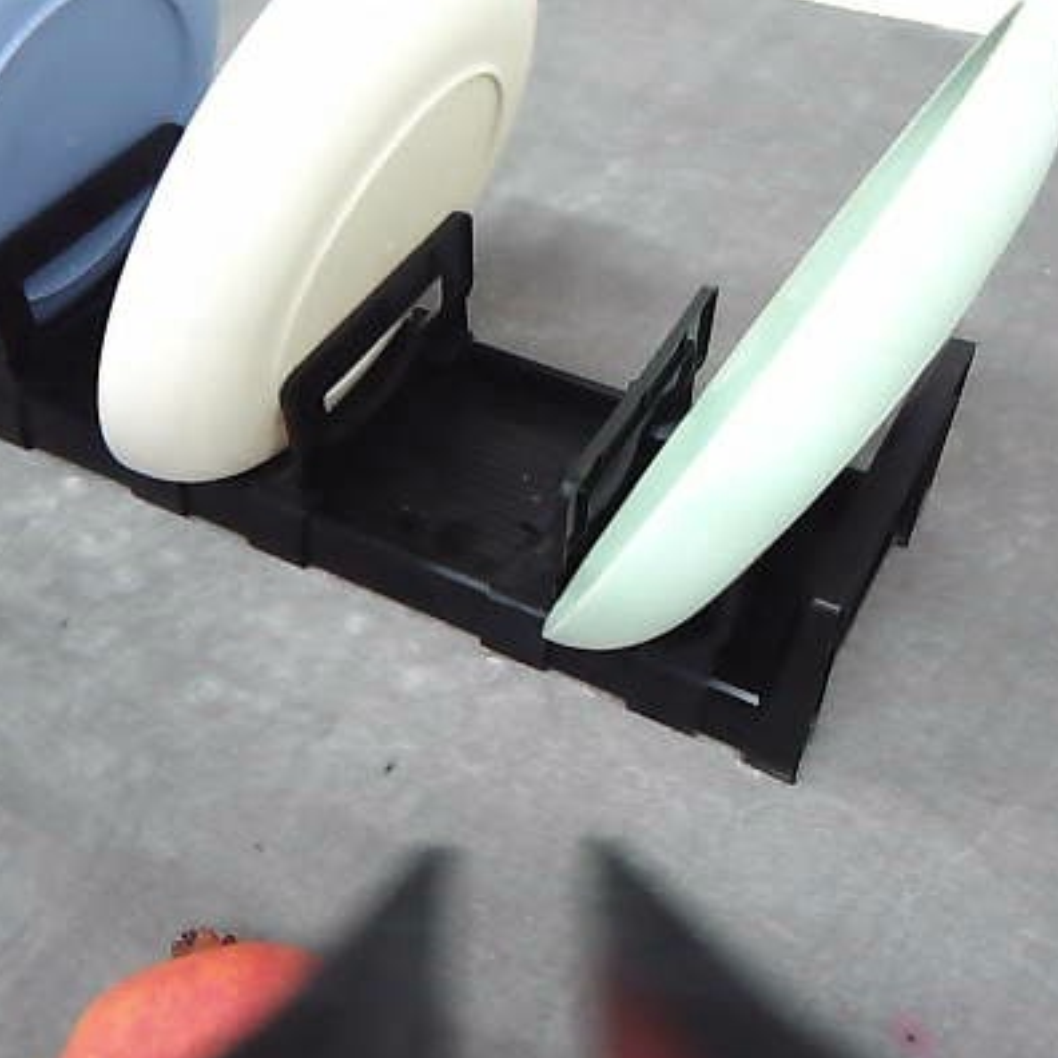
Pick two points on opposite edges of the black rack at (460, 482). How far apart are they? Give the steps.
Physical size ≈ 12.9 cm
Edges: (314, 564), (464, 218)
Size in the image = √((464 − 314)² + (564 − 218)²) = 377 px
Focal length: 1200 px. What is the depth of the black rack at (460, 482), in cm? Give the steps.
Distance = focal length × physical size / size in the image = 1200 × 12.9 / 377 = 41.1 cm
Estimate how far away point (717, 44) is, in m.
0.639
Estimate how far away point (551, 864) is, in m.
0.337
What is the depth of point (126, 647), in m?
0.389
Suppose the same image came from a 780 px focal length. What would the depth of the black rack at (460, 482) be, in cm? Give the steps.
Distance = focal length × physical size / size in the image = 780 × 12.9 / 377 = 26.7 cm
